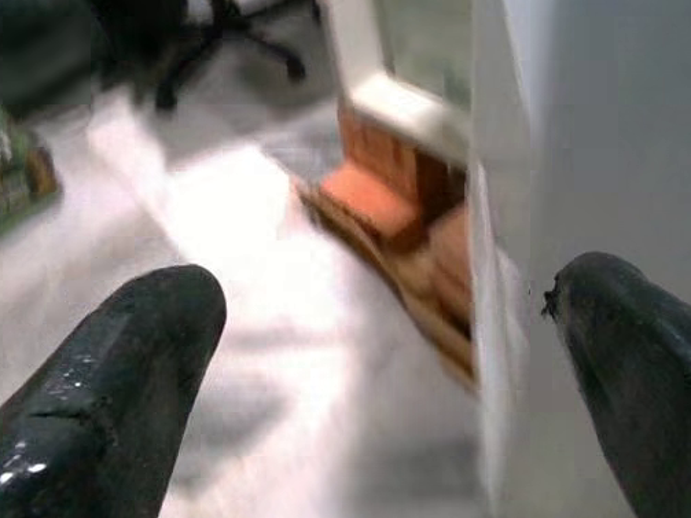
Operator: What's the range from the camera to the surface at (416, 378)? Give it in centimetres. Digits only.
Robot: 84.7
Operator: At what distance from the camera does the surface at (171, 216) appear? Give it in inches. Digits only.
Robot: 44.7
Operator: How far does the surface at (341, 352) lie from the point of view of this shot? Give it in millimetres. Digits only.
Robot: 886
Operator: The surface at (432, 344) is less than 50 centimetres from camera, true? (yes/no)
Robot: no
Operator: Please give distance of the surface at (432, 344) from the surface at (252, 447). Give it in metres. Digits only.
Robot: 0.314
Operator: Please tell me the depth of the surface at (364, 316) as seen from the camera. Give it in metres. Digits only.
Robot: 0.914
